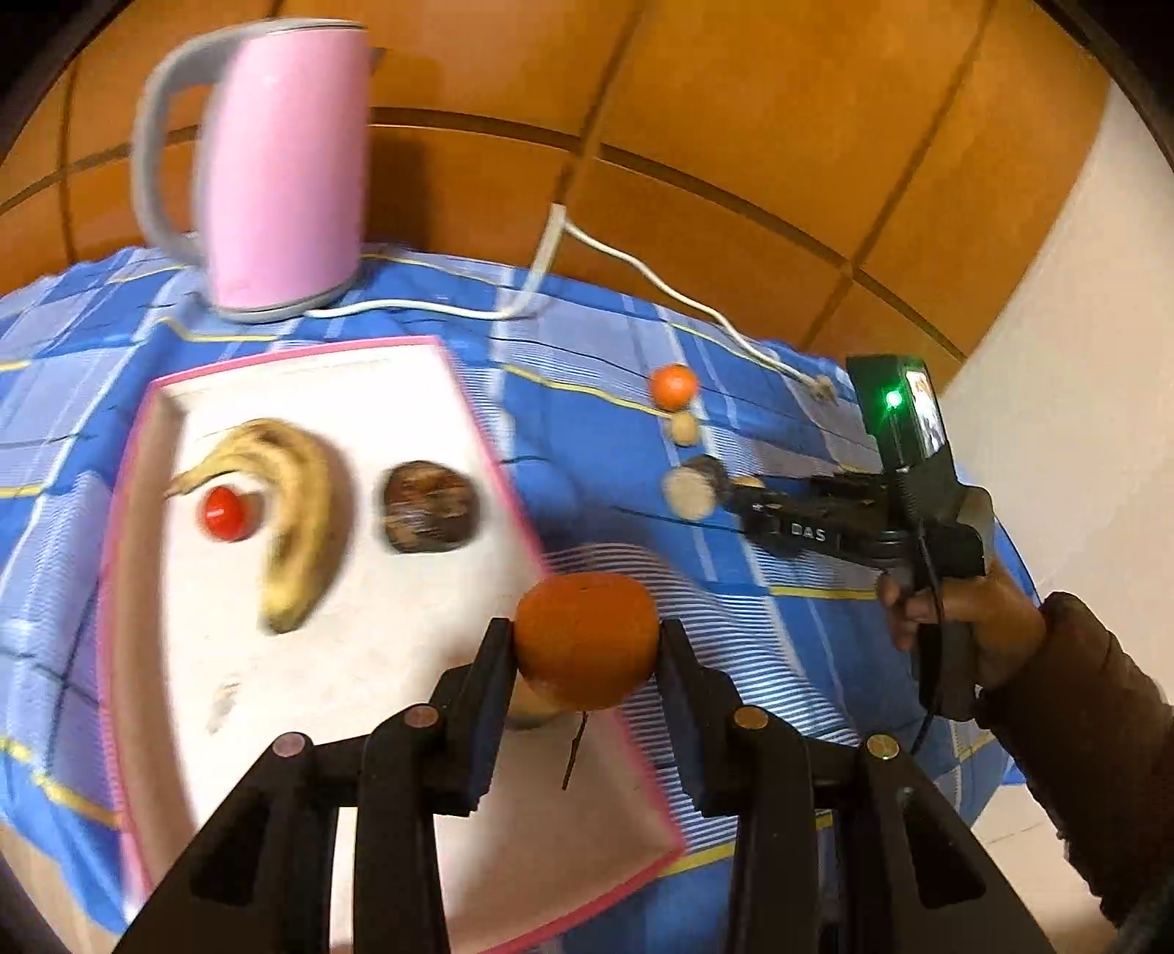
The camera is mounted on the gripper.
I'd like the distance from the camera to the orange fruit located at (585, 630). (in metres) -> 0.104
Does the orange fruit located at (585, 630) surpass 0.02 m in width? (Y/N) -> Y
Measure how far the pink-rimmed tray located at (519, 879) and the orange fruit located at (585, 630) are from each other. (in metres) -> 0.109
